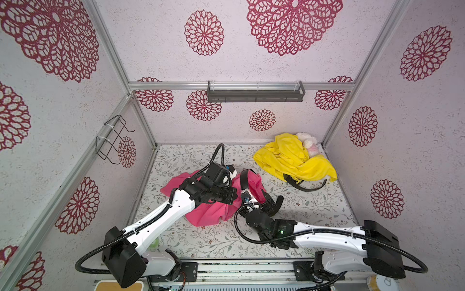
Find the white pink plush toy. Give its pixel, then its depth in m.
(309, 142), 1.026 m
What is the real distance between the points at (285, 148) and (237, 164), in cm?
30.5
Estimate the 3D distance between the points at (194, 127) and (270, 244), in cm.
84.7
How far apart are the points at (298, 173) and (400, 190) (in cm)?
41.1
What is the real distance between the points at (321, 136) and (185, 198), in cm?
108.0
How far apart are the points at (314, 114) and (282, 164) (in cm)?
38.9
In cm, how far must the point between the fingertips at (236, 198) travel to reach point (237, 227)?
15.4
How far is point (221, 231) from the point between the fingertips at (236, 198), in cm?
22.0
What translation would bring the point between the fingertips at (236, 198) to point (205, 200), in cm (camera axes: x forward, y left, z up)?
-20.4, 10.4, 3.4
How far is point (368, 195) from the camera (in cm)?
89.2
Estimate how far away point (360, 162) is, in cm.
94.8
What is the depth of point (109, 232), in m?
0.42
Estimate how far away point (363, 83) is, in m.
0.91
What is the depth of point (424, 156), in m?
0.64
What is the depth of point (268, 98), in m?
0.90
